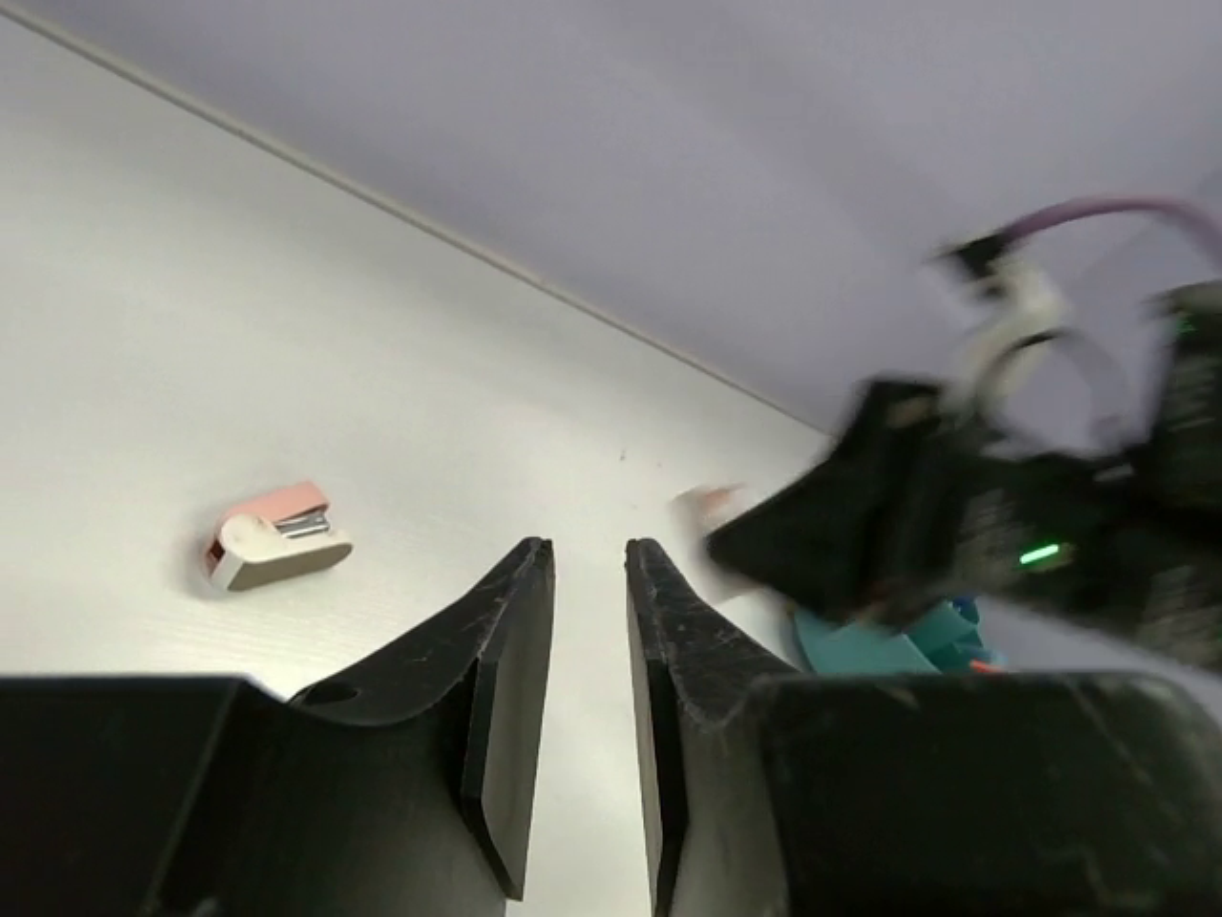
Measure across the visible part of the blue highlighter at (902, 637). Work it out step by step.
True size ≈ 13.7 cm
Opposite edges: (799, 643), (981, 634)
Size in the image = √((981 - 799)² + (643 - 634)²) = 182 px
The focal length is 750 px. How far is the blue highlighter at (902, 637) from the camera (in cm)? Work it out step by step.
Depth = focal length · true size / size in the image = 750 · 13.7 / 182 = 56.5 cm
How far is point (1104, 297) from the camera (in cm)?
86.0
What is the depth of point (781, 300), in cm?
82.9
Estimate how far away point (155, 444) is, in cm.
35.3
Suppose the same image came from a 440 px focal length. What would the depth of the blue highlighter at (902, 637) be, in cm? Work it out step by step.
Depth = focal length · true size / size in the image = 440 · 13.7 / 182 = 33.1 cm
